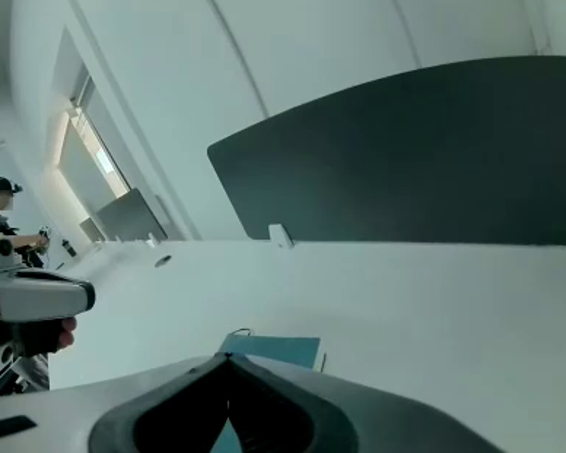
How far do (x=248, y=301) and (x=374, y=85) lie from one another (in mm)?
380

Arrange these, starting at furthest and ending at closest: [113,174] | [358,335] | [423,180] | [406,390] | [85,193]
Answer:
[85,193]
[113,174]
[423,180]
[358,335]
[406,390]

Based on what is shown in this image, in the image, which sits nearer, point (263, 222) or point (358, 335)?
point (358, 335)

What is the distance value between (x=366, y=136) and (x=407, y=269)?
0.204m

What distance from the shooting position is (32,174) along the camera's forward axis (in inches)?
58.21

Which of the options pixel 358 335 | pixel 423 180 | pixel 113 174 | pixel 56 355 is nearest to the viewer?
pixel 358 335

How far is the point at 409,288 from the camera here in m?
0.304

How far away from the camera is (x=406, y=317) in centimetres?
26.6

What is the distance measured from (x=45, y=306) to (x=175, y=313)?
331mm

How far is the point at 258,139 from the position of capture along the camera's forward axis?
0.372 m

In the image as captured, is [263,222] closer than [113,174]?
Yes

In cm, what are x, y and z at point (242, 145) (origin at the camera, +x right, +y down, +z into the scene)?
(-6.9, -15.0, 39.1)

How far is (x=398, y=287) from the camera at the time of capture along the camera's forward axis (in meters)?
0.312

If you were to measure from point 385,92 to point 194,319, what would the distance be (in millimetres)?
471

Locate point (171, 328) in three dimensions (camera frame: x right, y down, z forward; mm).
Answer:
(-214, 201, 366)

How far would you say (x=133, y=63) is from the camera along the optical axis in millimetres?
498

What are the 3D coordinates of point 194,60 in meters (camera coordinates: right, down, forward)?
(-0.190, -0.411, 0.444)

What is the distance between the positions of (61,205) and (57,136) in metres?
0.992

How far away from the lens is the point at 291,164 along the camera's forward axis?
37.6 centimetres

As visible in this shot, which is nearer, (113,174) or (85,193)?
(113,174)

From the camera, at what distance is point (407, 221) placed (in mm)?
344

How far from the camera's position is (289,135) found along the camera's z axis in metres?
0.346

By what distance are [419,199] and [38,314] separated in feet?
1.506
